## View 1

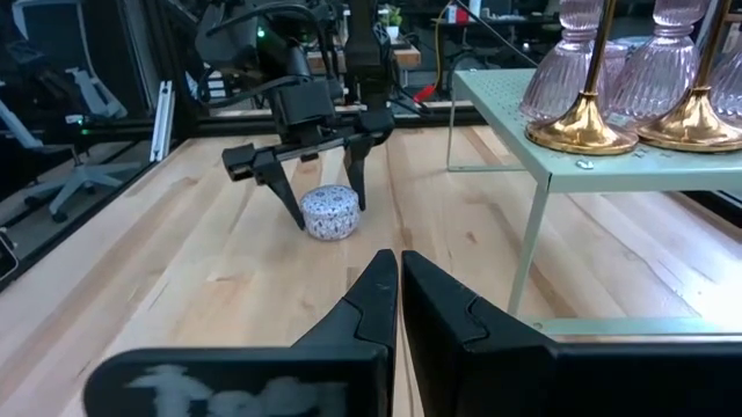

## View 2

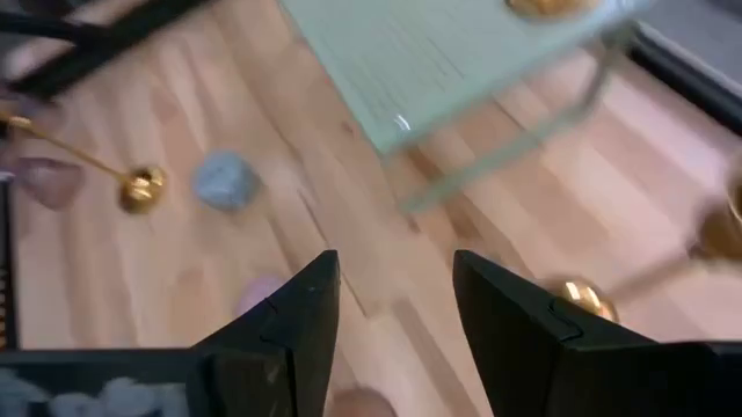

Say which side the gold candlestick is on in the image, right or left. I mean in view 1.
right
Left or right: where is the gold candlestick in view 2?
left
